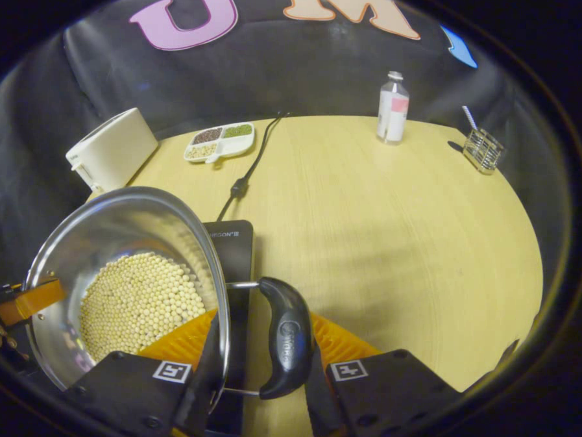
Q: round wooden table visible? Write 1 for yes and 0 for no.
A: 1
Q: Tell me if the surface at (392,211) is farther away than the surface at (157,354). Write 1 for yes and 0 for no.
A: 1
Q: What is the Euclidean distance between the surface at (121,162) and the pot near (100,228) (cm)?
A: about 26 cm
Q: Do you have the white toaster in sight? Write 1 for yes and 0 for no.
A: 1
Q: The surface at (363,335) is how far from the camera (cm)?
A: about 18 cm
